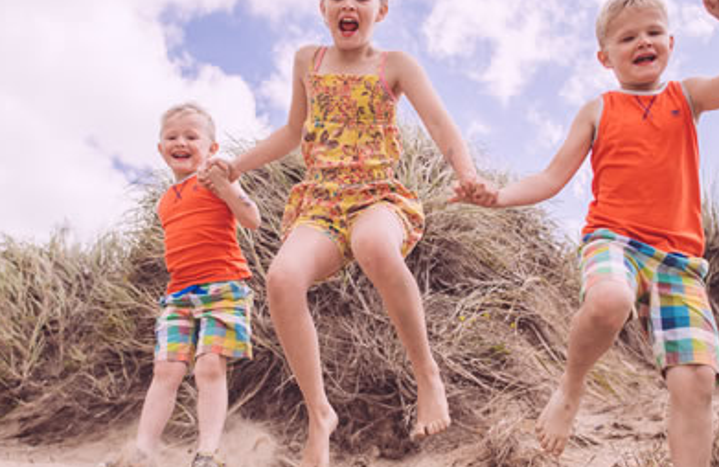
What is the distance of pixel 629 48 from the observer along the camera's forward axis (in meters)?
2.79

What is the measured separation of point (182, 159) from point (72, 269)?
2.75 m

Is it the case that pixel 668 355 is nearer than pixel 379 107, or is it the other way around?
pixel 668 355

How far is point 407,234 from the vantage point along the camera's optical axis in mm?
3050

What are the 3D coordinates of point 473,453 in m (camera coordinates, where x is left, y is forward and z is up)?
(-0.52, 3.43, -0.99)

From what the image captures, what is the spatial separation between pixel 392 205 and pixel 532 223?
109 inches

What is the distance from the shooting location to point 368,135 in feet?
10.4

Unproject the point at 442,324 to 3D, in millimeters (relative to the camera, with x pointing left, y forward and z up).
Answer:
(-453, 4132, -496)

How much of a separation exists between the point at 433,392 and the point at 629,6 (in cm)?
167

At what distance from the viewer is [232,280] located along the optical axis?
3460mm

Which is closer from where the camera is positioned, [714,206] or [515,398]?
[515,398]

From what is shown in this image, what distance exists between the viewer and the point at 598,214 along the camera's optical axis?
9.05 feet

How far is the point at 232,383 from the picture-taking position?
4297 mm

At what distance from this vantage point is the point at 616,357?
4.75 meters

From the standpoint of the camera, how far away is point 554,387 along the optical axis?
3.99 meters

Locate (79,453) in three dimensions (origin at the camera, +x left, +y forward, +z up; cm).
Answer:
(159, 434, -124)

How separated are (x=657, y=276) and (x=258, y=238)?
267 cm

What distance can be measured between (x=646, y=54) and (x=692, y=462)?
4.78ft

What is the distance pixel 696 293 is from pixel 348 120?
150 centimetres

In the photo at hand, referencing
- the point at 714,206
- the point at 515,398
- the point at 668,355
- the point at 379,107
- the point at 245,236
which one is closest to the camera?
the point at 668,355

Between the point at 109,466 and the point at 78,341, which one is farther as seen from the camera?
the point at 78,341

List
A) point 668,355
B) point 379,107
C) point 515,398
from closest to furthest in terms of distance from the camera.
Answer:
point 668,355, point 379,107, point 515,398

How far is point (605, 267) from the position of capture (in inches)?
99.9
